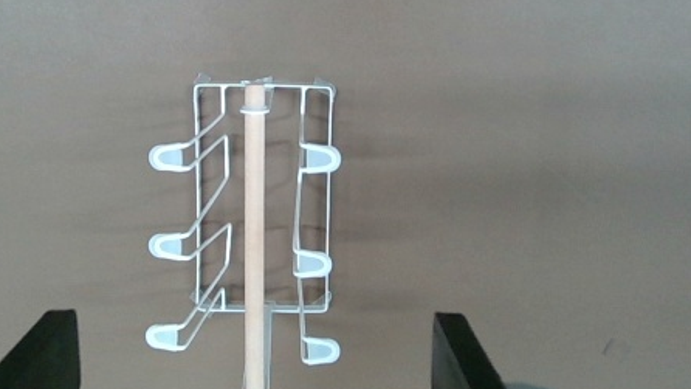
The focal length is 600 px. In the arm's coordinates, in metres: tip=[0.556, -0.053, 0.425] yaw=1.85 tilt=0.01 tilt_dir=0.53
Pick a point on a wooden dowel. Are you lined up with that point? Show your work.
Wooden dowel: at (254, 374)
Going straight down, the gripper lands at: (281, 142)
Gap right in the picture ≈ -0.020 m
Gap up in the picture ≈ -0.145 m
Picture right, in the arm's axes = (cos(yaw), sin(yaw)) = (cos(1.85), sin(1.85)) = (-0.276, 0.961)
Picture up, in the arm's axes = (-sin(yaw), cos(yaw)) = (-0.961, -0.276)
Move = gap right * picture right + gap up * picture up = -0.020 * (-0.276, 0.961) + (-0.145) * (-0.961, -0.276) = (0.145, 0.021) m
Goal = tip + move = (0.556, -0.053) + (0.145, 0.021) = (0.701, -0.032) m
Distance to move = sqrt(0.145^2 + 0.021^2) = 0.147 m
Lined up (within 0.02 m)? 0.147 >= 0.02, so no
